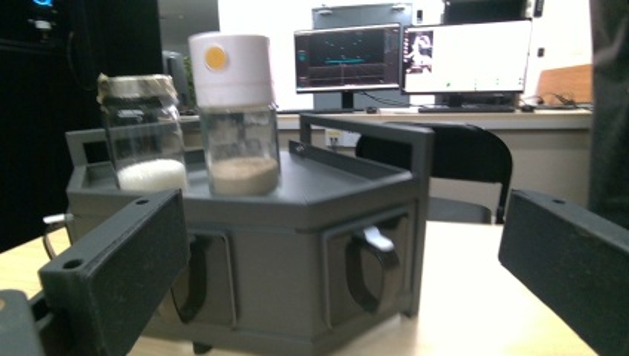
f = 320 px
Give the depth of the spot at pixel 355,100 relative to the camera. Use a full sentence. Seen from the camera, the spot at pixel 355,100 lies at a depth of 203.6 centimeters.
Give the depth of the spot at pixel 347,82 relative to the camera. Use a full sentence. Seen from the camera, the spot at pixel 347,82 lies at a depth of 190.5 centimeters.
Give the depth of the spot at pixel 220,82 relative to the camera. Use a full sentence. Seen from the camera, the spot at pixel 220,82 lies at a depth of 22.9 centimeters.
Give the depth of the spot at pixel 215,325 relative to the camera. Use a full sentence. Seen from the camera, the spot at pixel 215,325 lies at a depth of 24.1 centimeters.
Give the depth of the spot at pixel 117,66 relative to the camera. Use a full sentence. Seen from the camera, the spot at pixel 117,66 lies at a depth of 147.2 centimeters.
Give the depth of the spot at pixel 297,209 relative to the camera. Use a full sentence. Seen from the camera, the spot at pixel 297,209 lies at a depth of 20.1 centimeters.
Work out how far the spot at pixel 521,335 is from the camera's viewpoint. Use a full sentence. The scene depth at the spot at pixel 521,335 is 26.6 centimeters.
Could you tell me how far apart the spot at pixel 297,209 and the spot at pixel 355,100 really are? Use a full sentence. The actual distance between the spot at pixel 297,209 and the spot at pixel 355,100 is close to 192.4 centimeters.
